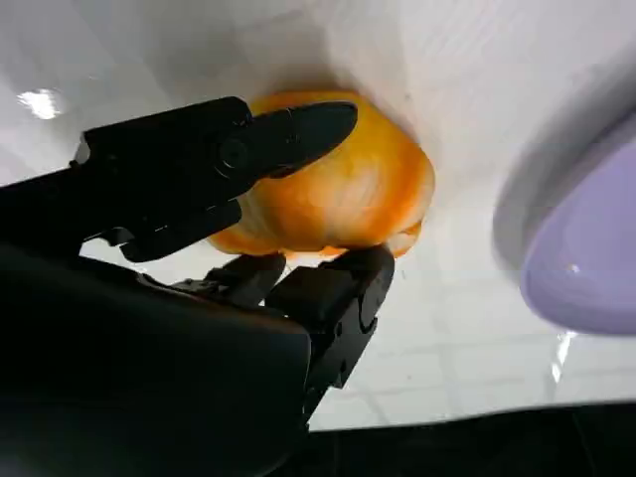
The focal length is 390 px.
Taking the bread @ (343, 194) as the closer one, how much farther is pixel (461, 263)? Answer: 9.7cm
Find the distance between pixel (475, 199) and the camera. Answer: 19.1cm
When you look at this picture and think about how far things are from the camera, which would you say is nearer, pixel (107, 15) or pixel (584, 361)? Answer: Pixel (107, 15)
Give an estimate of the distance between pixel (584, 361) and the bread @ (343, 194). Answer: 31.4cm
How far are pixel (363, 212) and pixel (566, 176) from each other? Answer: 9.6cm
